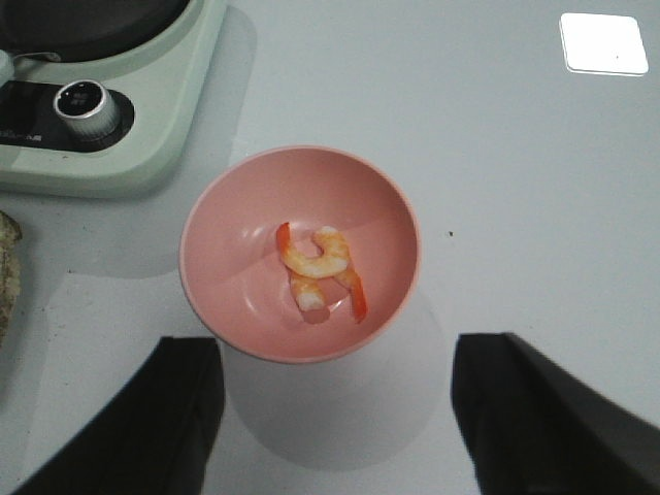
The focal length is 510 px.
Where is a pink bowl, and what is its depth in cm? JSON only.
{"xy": [312, 188], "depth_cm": 33.1}
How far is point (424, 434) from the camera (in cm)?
29.4
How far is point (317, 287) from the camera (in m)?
0.317
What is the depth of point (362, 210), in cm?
32.8
